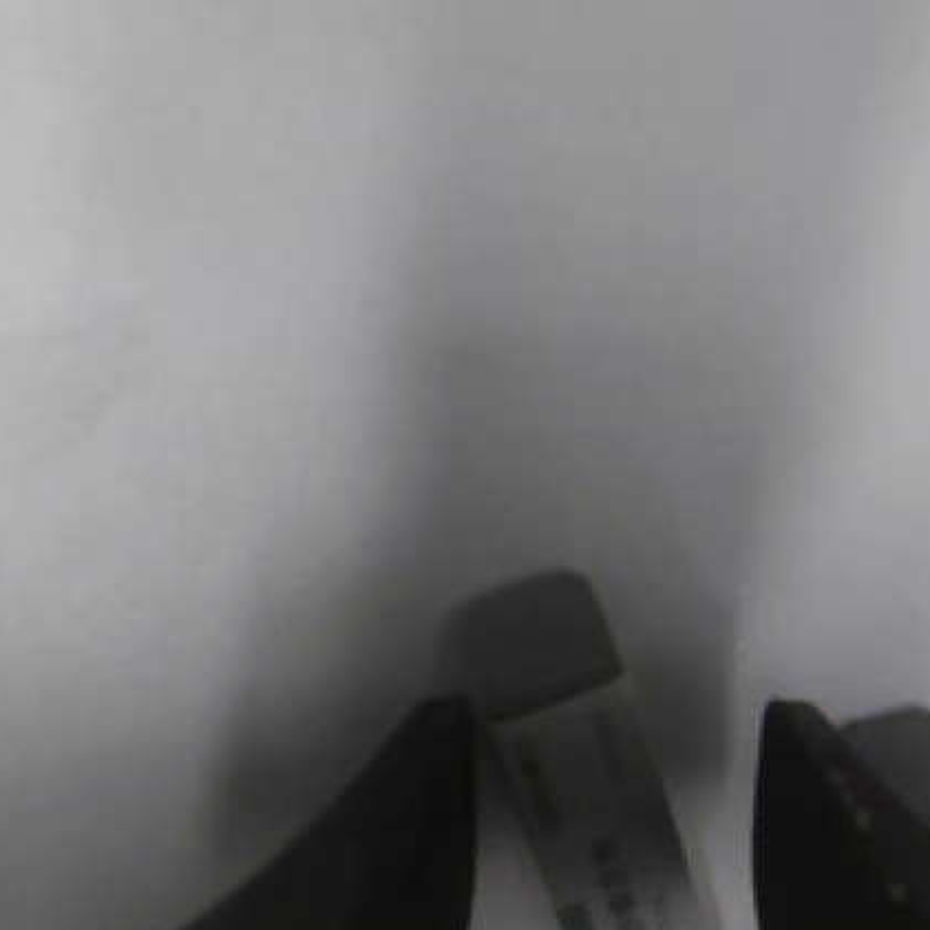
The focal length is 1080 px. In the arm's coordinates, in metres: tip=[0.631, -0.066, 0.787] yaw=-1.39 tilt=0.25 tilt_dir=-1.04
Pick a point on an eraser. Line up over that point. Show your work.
Eraser: pixel (604, 849)
Spot straight below the gripper: (612, 777)
Gap right in the picture ~ -0.002 m
Gap up in the picture ~ -0.007 m
Picture right, in the arm's axes = (cos(yaw), sin(yaw)) = (cos(-1.39), sin(-1.39)) = (0.180, -0.984)
Picture up, in the arm's axes = (-sin(yaw), cos(yaw)) = (0.984, 0.180)
Move = gap right * picture right + gap up * picture up = -0.002 * (0.180, -0.984) + (-0.007) * (0.984, 0.180) = (-0.007, 0.001) m
Target = tip + move = (0.631, -0.066) + (-0.007, 0.001) = (0.624, -0.065) m
Length of the move = sqrt((-0.007)**2 + 0.001**2) = 0.007 m
Lined up before the move (within 0.02 m)? 0.007 < 0.02, so yes
